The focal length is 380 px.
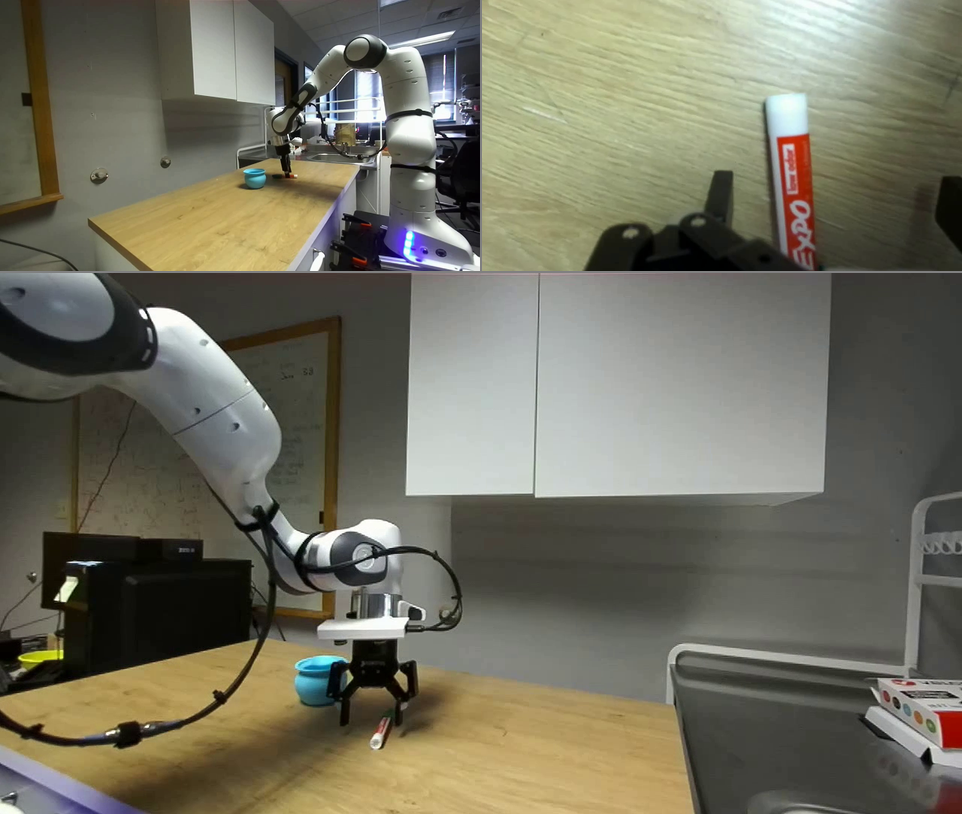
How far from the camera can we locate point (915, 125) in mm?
167

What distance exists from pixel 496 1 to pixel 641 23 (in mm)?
69

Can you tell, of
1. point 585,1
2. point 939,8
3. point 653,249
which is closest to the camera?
point 653,249

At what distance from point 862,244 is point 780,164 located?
56mm

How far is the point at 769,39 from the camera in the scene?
0.569ft

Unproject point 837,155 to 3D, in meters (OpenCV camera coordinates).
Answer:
(0.054, 0.009, 0.174)

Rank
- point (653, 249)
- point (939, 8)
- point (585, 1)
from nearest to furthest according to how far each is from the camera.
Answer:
point (653, 249) → point (939, 8) → point (585, 1)

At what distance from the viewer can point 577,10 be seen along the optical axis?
0.185 m

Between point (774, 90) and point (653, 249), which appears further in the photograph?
point (774, 90)

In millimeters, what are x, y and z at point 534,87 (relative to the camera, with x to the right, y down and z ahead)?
(-89, -23, 192)

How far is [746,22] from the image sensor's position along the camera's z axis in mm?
174

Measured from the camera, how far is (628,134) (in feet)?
0.615

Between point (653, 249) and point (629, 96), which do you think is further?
point (629, 96)

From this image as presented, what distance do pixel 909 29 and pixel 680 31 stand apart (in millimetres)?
102

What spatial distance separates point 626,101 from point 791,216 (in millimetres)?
94

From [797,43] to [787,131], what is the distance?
1.58 inches

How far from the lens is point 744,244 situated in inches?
3.81

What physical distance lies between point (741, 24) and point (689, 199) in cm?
8.5

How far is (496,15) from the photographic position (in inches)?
7.53

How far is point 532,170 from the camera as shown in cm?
19.6

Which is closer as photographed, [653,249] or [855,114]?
[653,249]

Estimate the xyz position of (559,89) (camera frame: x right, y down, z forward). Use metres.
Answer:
(-0.076, -0.022, 0.190)

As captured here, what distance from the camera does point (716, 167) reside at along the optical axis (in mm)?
183
